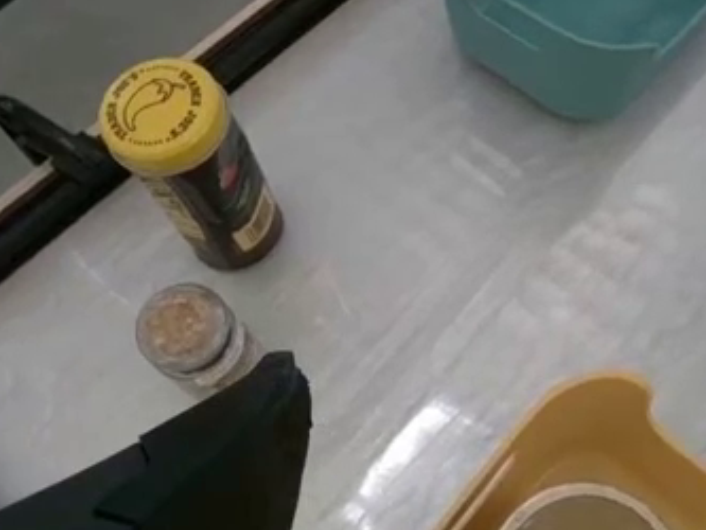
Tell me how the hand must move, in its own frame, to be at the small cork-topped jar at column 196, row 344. 4.6in left; 2.9in down; 6.5in forward.
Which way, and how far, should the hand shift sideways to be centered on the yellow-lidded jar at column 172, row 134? 4.7in left.
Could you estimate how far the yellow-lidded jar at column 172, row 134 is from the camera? 10.5in.
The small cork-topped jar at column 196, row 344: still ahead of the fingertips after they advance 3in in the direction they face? Yes.
